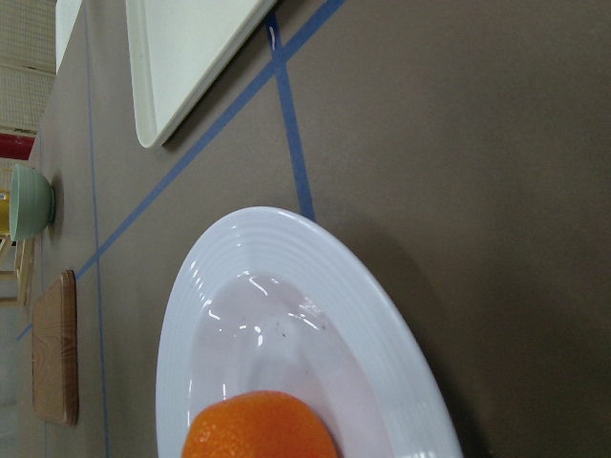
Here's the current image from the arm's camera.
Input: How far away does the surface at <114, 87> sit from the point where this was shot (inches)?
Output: 19.8 inches or so.
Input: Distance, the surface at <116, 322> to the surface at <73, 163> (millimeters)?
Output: About 313 millimeters, straight-line.
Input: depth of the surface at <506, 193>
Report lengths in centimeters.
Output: Maybe 14.6 centimeters.
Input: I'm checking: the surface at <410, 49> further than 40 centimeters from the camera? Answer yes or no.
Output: no
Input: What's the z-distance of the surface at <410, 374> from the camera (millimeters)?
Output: Roughly 130 millimeters.
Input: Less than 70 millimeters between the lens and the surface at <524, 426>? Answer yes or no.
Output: no
